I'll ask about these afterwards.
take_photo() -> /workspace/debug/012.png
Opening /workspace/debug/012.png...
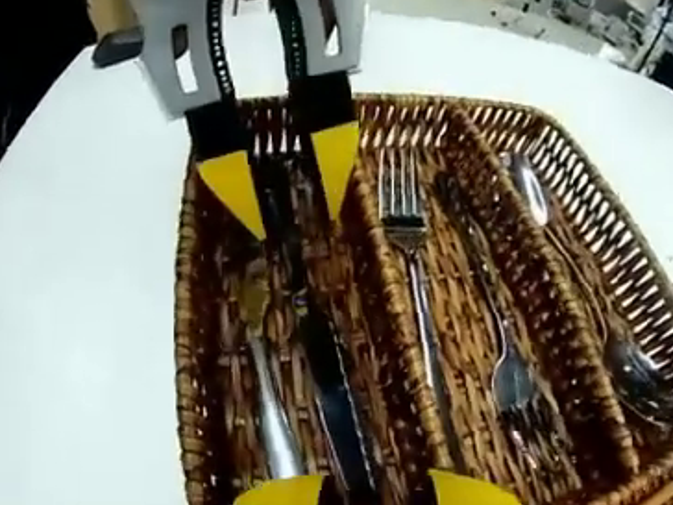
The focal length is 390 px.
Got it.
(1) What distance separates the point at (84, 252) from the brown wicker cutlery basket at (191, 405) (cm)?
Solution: 16.6
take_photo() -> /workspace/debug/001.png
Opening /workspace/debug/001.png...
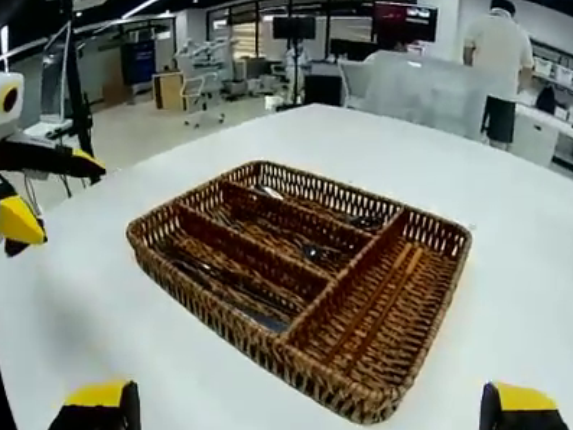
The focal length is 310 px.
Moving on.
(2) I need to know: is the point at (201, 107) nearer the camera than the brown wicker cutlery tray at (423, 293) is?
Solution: Nope.
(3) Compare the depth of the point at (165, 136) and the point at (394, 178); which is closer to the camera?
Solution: point at (394, 178)
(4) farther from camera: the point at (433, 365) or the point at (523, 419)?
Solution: point at (433, 365)
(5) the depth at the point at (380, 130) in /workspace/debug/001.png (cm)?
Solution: 88.4
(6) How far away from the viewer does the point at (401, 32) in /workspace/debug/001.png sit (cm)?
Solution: 245.6
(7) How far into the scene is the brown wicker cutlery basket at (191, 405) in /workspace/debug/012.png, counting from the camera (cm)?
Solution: 12.0
